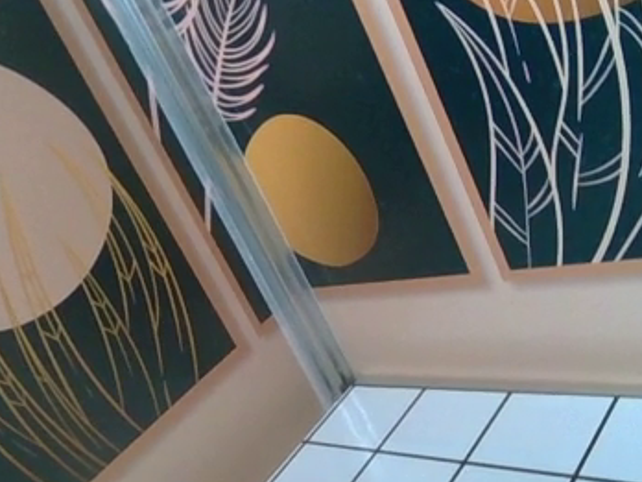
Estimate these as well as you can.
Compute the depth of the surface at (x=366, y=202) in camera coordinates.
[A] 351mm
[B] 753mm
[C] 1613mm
B
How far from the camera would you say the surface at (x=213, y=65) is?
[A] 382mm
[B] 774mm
B
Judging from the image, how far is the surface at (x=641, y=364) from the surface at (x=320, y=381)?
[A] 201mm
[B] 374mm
B
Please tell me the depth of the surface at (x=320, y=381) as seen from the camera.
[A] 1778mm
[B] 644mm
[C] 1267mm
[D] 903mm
D
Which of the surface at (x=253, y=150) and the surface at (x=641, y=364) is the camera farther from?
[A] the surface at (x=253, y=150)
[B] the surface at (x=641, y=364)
A
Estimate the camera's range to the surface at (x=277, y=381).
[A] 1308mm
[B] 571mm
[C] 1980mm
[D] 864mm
D
